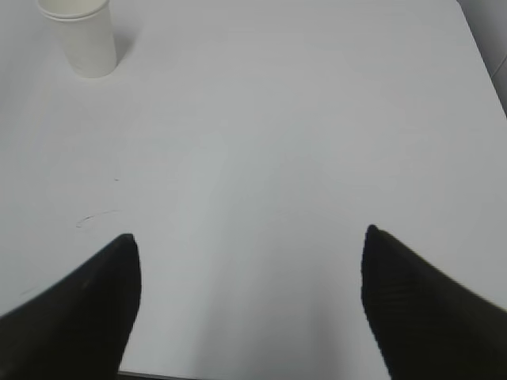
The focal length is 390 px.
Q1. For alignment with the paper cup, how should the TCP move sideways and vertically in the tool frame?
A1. Left by 6.7 inches and up by 2.0 inches.

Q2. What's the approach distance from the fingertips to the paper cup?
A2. 13.4 inches.

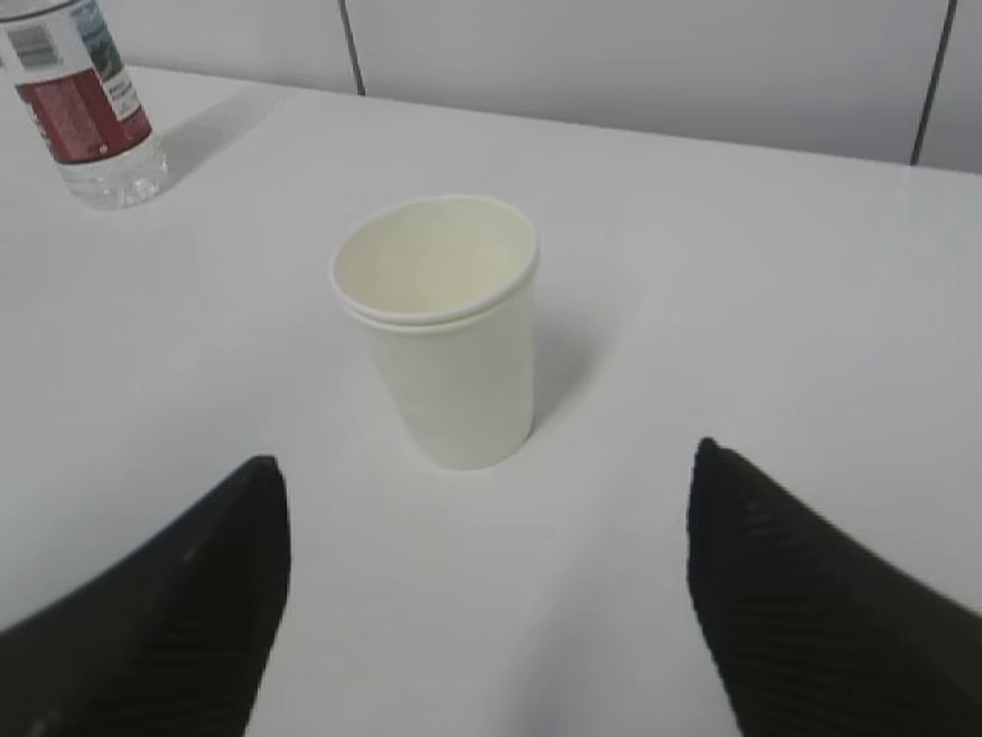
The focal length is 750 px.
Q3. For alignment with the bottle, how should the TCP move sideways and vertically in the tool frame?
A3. Left by 9.4 inches and up by 1.7 inches.

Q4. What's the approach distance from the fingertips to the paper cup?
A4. 7.4 inches.

